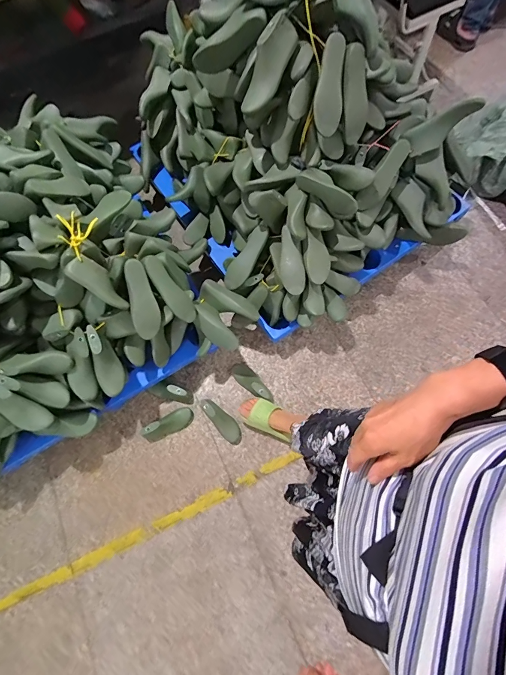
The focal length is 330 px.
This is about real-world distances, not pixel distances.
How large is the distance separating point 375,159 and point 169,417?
1.161 m

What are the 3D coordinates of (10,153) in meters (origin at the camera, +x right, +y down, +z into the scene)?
(-0.745, -0.565, 1.023)

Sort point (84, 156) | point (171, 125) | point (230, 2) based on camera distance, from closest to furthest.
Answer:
1. point (230, 2)
2. point (84, 156)
3. point (171, 125)

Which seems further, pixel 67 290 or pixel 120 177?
pixel 120 177

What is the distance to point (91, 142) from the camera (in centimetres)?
123.0

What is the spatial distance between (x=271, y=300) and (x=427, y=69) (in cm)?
158.9

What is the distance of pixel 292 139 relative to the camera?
3.267 feet

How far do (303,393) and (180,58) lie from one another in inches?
49.99

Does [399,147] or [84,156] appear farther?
[84,156]

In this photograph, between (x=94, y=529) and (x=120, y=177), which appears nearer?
(x=94, y=529)

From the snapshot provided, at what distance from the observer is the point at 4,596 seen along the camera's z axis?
1.025m

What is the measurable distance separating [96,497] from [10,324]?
62.7 cm

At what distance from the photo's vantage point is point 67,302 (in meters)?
0.977

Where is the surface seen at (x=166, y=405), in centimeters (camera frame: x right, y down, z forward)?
(-31.9, 25.1, 122.7)

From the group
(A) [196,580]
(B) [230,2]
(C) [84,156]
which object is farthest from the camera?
(C) [84,156]

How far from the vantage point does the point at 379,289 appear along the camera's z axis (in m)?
1.350

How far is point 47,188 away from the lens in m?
0.977

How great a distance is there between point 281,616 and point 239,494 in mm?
356

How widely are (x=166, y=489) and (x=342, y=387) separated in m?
0.711

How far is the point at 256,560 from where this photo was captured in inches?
41.40

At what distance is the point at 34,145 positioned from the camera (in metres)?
1.111

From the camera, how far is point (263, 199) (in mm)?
1014

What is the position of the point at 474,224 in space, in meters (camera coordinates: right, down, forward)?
(0.960, -0.492, 1.443)
